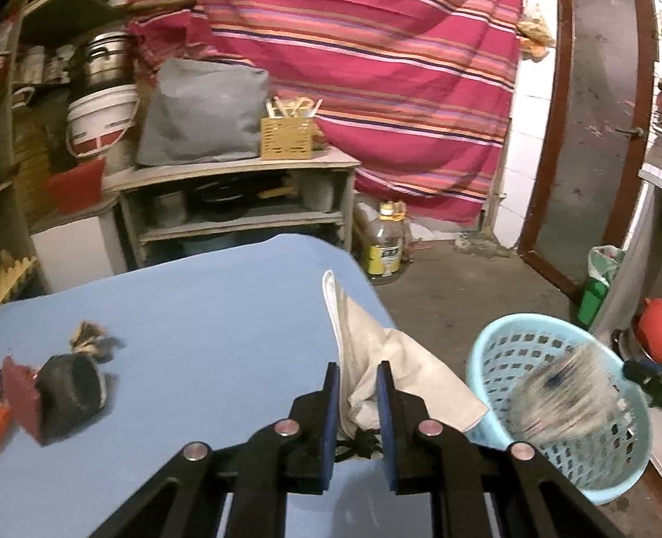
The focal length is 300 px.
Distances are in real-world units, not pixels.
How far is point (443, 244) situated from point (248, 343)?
5.172ft

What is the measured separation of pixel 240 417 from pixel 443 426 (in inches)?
8.13

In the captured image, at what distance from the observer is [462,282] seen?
1.36 metres

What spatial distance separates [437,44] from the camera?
1.05 metres

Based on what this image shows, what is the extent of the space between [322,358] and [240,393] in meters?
0.09

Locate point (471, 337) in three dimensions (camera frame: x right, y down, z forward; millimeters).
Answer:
(524, 253, 1029)

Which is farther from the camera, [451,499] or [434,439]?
[434,439]

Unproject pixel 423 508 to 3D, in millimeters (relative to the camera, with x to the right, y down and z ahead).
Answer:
(62, 169, 158)

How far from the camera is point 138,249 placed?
2.824 feet

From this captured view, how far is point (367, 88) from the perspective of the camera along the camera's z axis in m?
1.12

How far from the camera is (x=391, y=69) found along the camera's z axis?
1.09m

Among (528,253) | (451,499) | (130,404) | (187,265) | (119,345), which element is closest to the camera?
(451,499)

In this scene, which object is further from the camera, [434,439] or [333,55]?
[333,55]

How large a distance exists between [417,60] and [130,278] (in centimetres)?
135.3

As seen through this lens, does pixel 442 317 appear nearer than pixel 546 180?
Yes

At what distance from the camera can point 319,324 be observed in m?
0.33

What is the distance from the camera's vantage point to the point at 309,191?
1.00m

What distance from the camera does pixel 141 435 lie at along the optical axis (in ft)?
0.65

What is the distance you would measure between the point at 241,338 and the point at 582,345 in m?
0.43

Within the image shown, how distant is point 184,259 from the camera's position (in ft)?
1.44

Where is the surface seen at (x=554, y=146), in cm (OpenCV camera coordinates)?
(117.9, -69.6, 121.2)

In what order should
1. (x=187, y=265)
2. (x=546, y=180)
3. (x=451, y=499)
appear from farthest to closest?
(x=546, y=180), (x=187, y=265), (x=451, y=499)

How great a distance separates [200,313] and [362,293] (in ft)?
0.71
